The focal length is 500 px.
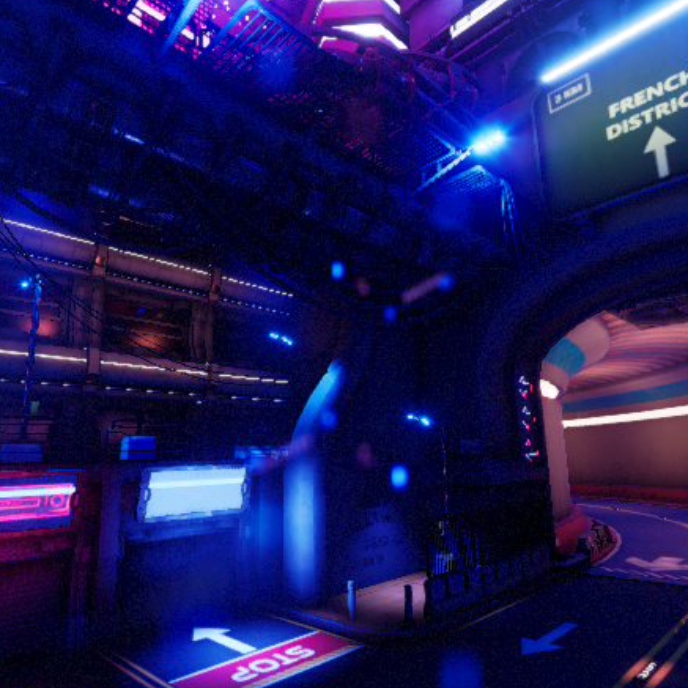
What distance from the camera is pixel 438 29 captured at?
89.3 feet

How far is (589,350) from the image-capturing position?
93.7 feet

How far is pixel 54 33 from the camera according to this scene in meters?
9.41

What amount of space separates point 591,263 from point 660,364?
27553 mm

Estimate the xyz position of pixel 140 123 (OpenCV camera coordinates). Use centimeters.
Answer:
(-419, -456, 1080)

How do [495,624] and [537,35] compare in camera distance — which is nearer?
[495,624]

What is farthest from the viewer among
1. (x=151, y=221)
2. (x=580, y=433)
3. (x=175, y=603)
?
(x=580, y=433)

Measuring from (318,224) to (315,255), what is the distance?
2.94ft

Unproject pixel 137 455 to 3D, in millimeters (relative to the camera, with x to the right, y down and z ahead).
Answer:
(-6382, 3507, 15845)

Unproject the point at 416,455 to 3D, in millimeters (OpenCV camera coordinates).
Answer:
(3132, 4810, 21280)

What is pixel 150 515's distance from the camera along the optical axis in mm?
14827

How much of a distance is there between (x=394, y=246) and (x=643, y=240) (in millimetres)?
9182

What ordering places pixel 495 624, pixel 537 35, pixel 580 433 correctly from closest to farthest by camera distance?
pixel 495 624 < pixel 537 35 < pixel 580 433

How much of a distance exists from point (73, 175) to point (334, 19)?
941 inches

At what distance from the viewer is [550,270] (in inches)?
750

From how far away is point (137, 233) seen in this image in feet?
76.0

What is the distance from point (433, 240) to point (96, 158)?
11.0 meters

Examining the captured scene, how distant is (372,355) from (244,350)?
8269 mm

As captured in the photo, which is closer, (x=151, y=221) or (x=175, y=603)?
(x=151, y=221)

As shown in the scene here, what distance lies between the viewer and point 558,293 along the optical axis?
20.8 metres

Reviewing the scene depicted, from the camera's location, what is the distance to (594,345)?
28.0m

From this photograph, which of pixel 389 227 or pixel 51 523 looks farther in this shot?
pixel 389 227

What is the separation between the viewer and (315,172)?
44.8ft
